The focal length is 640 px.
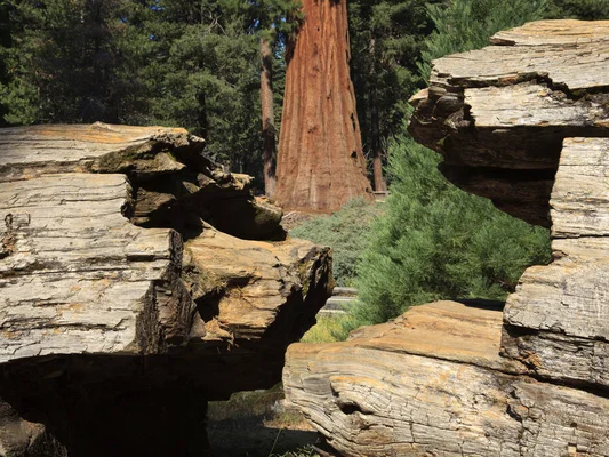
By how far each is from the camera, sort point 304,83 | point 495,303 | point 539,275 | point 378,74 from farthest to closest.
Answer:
1. point 378,74
2. point 304,83
3. point 495,303
4. point 539,275

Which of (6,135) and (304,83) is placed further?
(304,83)

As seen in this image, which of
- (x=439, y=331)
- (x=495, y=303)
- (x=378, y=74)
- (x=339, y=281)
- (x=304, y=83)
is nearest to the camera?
(x=439, y=331)

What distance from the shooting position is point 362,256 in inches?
269

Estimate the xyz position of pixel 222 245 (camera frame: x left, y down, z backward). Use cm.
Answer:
(50, 10, -392)

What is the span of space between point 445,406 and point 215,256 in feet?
5.15

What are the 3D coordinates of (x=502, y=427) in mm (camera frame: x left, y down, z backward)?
(-868, 875, -2805)

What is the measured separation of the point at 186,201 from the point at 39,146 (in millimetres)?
914

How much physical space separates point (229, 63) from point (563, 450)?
1828 centimetres

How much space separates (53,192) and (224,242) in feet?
3.56

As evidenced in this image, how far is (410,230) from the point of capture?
619 centimetres

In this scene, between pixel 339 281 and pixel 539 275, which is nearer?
pixel 539 275

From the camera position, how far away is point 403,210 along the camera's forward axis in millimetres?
6431

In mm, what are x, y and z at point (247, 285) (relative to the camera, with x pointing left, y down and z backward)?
(337, 333, -3776)

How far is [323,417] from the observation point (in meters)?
3.30

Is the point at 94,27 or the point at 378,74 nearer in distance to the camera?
the point at 94,27

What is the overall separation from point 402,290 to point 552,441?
11.5 feet

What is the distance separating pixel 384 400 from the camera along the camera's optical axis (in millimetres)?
3064

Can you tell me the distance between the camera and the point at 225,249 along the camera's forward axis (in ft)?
12.8

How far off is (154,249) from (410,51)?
2555 centimetres

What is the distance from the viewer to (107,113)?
1918 cm

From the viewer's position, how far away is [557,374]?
2.68 metres

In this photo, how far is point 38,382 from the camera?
11.2 ft
